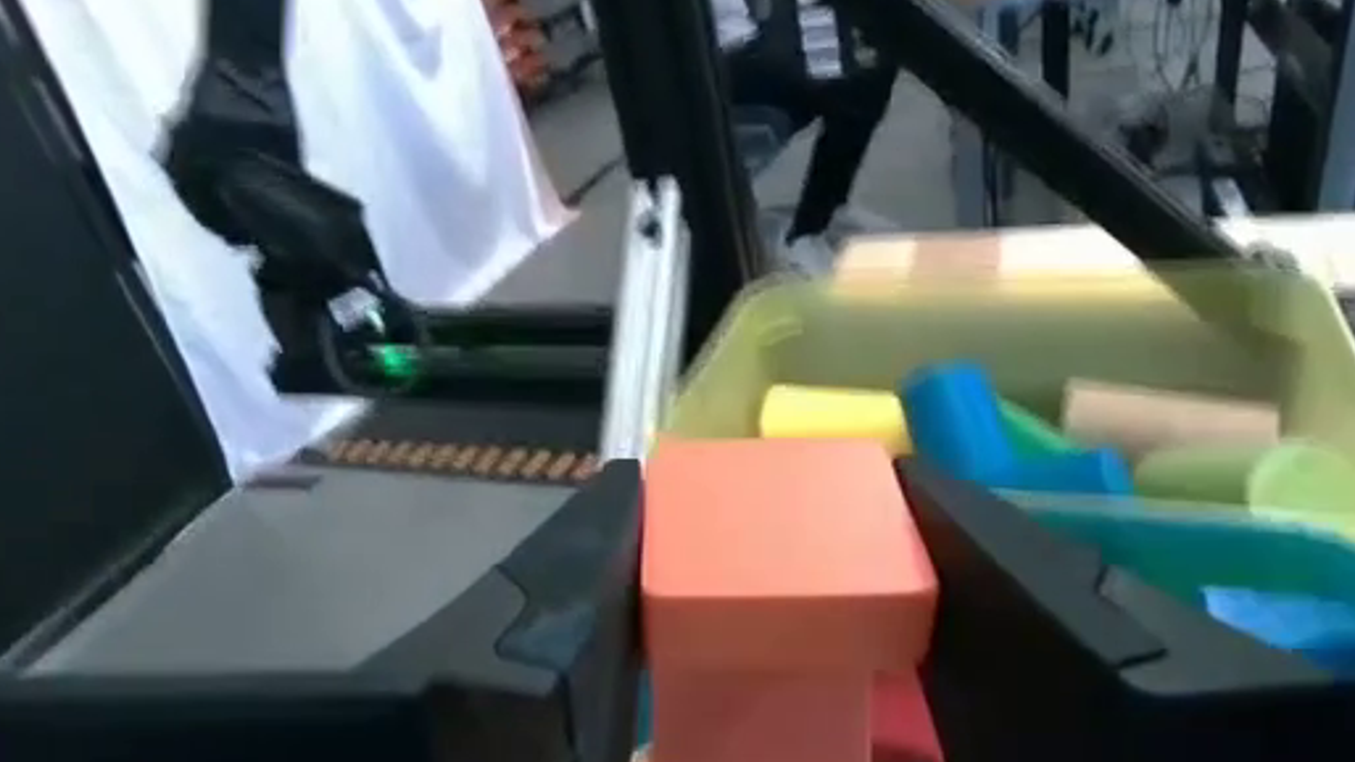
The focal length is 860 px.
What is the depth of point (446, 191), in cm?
262.8
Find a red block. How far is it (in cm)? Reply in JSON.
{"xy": [778, 581], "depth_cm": 8.6}
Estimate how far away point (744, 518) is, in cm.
9.4
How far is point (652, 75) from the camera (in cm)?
32.4
